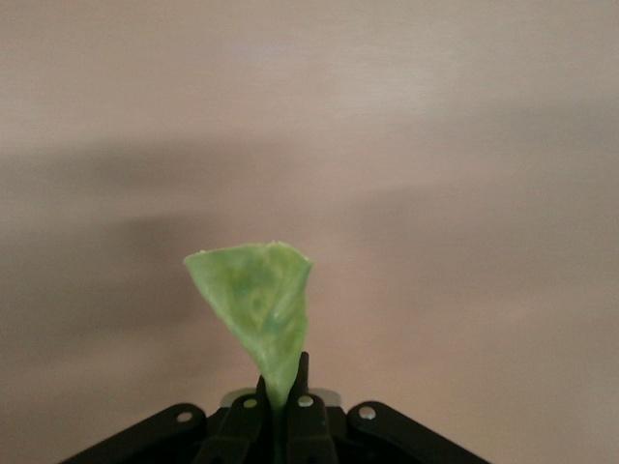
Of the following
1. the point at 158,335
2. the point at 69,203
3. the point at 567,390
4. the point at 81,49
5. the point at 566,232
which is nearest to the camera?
the point at 81,49

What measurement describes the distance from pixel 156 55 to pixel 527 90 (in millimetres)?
250

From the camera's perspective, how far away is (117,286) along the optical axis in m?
0.263

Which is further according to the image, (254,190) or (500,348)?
(500,348)

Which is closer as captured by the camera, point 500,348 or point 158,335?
point 158,335

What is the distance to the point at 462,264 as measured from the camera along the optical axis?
29.4 cm

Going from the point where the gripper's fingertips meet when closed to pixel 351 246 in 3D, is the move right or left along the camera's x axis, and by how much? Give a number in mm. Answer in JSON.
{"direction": "right", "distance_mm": 40}

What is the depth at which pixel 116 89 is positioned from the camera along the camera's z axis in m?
0.228

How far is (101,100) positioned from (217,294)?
0.158 metres

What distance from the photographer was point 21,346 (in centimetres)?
26.6

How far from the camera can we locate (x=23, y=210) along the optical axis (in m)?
0.240

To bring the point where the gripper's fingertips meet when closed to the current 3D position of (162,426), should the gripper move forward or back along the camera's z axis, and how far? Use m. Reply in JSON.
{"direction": "back", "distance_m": 0.060}

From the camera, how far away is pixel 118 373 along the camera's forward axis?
28.2 cm

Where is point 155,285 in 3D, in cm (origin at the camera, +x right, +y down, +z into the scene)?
(-11.2, 3.7, 26.6)

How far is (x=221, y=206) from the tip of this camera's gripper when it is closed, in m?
0.132

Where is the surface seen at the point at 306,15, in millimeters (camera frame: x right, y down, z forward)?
(-4, -135, 230)

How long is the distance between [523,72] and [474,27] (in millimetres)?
49

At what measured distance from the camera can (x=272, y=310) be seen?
156 millimetres

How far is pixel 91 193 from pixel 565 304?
1.246 feet

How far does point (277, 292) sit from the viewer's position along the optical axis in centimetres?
16.0

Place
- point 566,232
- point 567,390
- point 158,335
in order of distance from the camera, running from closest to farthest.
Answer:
point 158,335
point 566,232
point 567,390

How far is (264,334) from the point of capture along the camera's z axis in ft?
0.499

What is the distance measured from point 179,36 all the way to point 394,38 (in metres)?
0.135

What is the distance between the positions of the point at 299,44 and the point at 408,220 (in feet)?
0.466

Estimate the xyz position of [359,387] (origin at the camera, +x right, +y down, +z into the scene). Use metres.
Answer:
(0.040, 0.129, 0.314)

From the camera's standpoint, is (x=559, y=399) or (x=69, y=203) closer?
(x=69, y=203)

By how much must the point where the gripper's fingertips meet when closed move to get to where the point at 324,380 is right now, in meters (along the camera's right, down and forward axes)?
(0.021, 0.061, 0.143)
